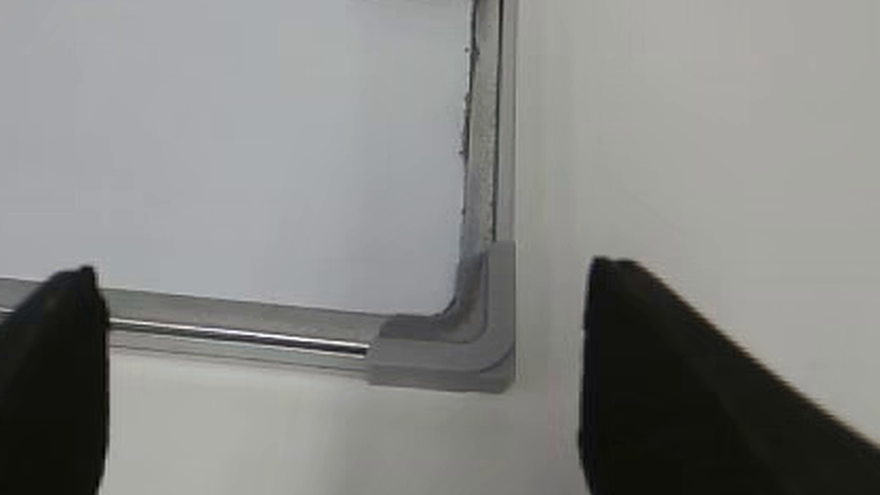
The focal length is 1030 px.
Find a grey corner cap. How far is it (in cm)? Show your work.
Pixel: (455, 350)
Edges: (394, 317), (514, 317)
Span in pixels = 514 - 394 = 120 px
Real span: about 3.9 cm
Distance from the camera = focal length * real span / span in pixels = 1030 * 3.9 / 120 = 33.5 cm
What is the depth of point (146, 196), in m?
0.37
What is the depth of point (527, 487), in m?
0.32
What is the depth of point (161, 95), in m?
0.40
